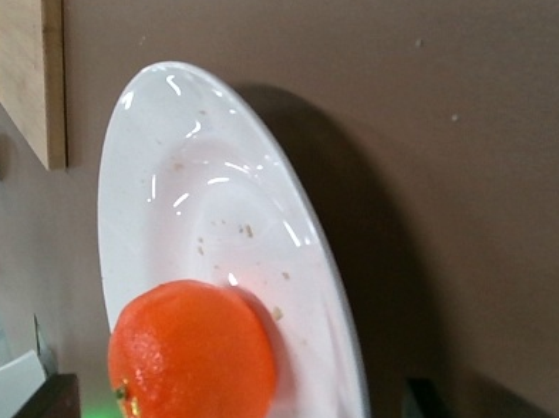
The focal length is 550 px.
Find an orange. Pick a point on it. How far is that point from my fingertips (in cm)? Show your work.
Where the fingertips would meet: at (246, 390), depth ≈ 16.4 cm
Orange: at (191, 364), depth ≈ 20.2 cm
Ahead = object depth - fingertip depth = 20.2 - 16.4 = 3.8 cm
Right of the fingertips ≈ -2.3 cm
Down from the fingertips ≈ 0.4 cm
Straight-line distance = √(ahead² + right² + down²) = √(3.8² + (-2.3)² + 0.4²) = 4.5 cm
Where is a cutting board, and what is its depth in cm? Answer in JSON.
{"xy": [24, 63], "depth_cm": 50.5}
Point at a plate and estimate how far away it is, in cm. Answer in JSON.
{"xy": [204, 202], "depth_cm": 25.5}
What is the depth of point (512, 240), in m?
0.139
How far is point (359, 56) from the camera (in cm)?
17.4
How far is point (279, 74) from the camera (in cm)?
21.0
